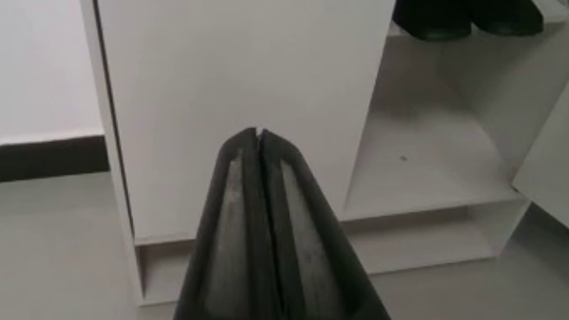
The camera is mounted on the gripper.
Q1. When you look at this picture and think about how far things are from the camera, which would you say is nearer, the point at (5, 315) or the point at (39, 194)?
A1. the point at (5, 315)

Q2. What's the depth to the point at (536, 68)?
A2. approximately 51.6 centimeters

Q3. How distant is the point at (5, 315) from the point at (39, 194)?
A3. approximately 14.8 centimeters

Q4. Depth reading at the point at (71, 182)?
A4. approximately 61.7 centimeters

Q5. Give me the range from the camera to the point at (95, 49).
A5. approximately 32.4 centimeters

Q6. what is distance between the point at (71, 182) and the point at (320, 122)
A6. approximately 34.3 centimeters

